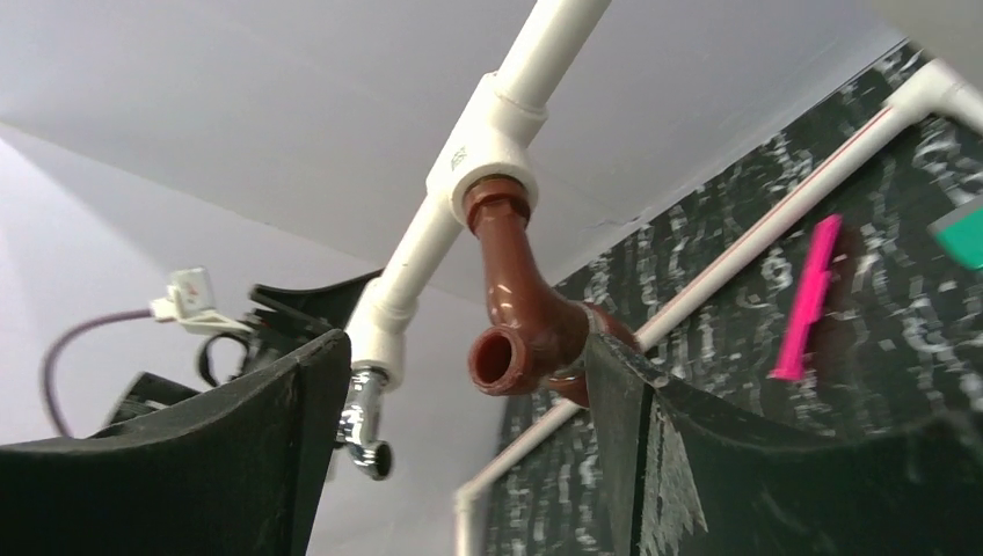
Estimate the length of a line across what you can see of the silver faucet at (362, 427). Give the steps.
True size ≈ 6.0 cm
Endpoints: (358, 369), (366, 474)
Size in the image = √((366 − 358)² + (474 − 369)²) = 105 px
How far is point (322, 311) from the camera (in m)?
0.409
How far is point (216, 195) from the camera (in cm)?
87.4
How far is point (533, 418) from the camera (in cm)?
83.6
